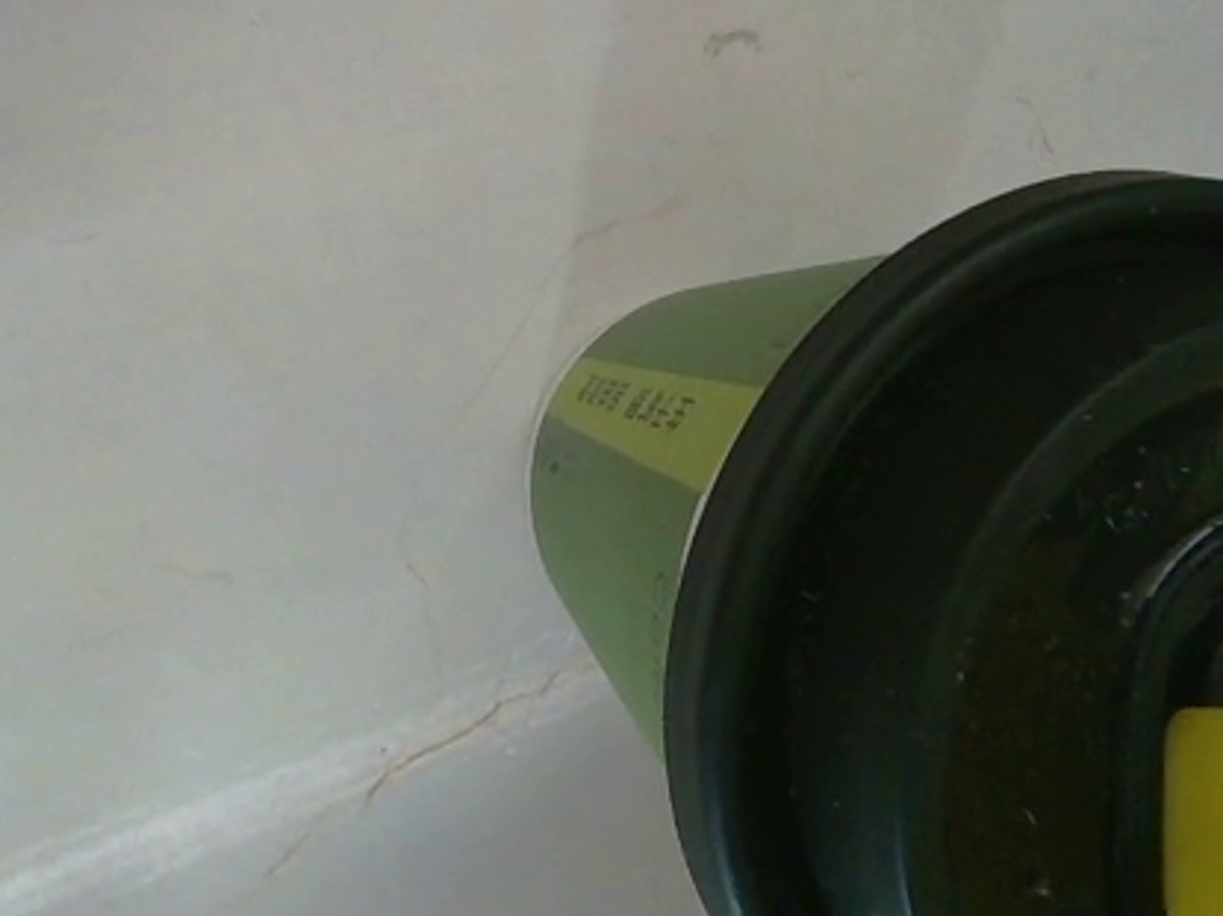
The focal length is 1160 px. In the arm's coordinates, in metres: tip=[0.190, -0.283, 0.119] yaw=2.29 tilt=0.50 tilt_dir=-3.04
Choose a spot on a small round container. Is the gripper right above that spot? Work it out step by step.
Small round container: pixel (909, 525)
Going straight down, the gripper lands at: (369, 531)
Error right in the image ≈ 0.024 m
Error up in the image ≈ 0.021 m
Image right, in the arm's axes = (cos(yaw), sin(yaw)) = (cos(2.29), sin(2.29)) = (-0.659, 0.752)
Image up, in the arm's axes = (-sin(yaw), cos(yaw)) = (-0.752, -0.659)
Move = error right × image right + error up × image up = 0.024 × (-0.659, 0.752) + 0.021 × (-0.752, -0.659) = (-0.032, 0.004) m
Target = tip + move = (0.190, -0.283) + (-0.032, 0.004) = (0.158, -0.279) m
Distance to move = √((-0.032)² + 0.004²) = 0.032 m
Lined up (within 0.02 m)? 0.032 ≥ 0.02, so no
